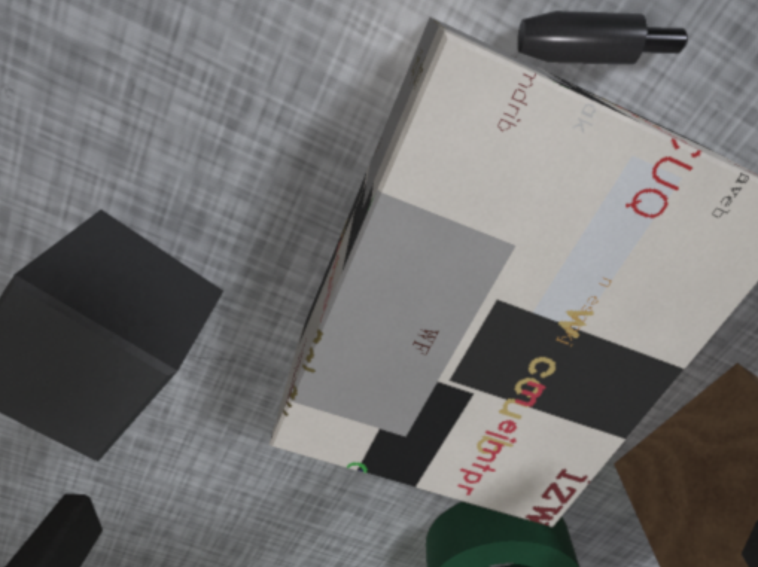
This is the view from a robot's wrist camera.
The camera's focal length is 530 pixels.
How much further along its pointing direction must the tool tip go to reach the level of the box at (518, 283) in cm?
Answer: ~3.0 cm
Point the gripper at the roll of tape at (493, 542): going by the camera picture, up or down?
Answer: down
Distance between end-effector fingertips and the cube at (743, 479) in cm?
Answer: ~11.2 cm
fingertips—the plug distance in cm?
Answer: ~10.4 cm
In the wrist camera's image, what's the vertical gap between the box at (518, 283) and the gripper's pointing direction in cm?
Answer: 3.0 cm up
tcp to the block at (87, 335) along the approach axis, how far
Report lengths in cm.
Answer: ~3.3 cm
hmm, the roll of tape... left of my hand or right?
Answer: right
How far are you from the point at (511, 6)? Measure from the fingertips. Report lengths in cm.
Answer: ~11.0 cm
